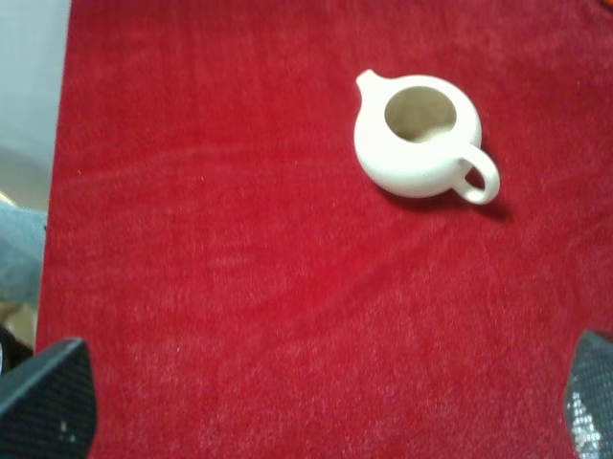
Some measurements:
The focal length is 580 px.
What distance is point (254, 19) from the camera at?
0.516 m
How far does the camera sit from point (157, 431)?
0.375 m
Depth estimate for point (448, 44), please.
0.490 m
